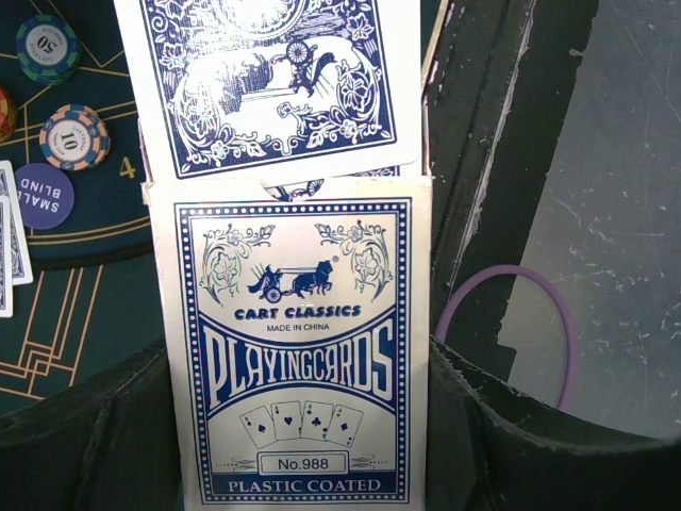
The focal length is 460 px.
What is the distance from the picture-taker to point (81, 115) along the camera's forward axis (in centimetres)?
30.7

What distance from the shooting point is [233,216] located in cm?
10.2

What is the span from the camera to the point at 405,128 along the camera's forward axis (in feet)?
0.338

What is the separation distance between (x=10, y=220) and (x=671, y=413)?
1.776 feet

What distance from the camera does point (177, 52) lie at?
0.323 feet

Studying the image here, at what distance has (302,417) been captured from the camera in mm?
100

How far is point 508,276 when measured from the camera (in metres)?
0.363

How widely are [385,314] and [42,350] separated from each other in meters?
0.328

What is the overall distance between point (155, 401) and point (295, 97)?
0.241ft

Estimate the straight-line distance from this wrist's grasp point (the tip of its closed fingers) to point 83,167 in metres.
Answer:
0.248

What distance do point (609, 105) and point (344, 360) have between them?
14.22 inches

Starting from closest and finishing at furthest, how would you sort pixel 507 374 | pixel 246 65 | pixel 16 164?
pixel 246 65
pixel 16 164
pixel 507 374

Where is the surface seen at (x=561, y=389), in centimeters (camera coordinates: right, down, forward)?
(17.9, 10.9, 37.3)

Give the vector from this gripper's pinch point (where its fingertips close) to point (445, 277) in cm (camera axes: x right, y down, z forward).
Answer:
(9.3, -0.8, 21.1)

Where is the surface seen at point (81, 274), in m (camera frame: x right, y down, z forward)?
(-0.192, 0.014, 0.331)

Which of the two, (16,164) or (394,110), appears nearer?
(394,110)

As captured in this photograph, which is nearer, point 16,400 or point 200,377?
point 200,377

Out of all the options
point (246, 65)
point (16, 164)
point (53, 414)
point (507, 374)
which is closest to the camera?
point (53, 414)

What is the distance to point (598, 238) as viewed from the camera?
0.369 m

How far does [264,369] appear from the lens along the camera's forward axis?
0.101 metres

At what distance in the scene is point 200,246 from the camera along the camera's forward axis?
10.2cm

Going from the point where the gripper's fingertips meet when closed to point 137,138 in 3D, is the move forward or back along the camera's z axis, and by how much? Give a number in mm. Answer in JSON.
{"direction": "forward", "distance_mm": 179}

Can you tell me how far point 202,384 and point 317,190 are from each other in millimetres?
54

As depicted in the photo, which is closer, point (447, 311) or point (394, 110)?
point (394, 110)

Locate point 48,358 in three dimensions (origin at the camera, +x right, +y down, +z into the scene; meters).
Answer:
(-0.218, 0.077, 0.332)

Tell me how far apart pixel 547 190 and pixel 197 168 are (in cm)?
32.8

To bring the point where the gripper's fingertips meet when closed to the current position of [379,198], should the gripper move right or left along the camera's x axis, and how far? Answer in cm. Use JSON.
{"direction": "right", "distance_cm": 2.1}
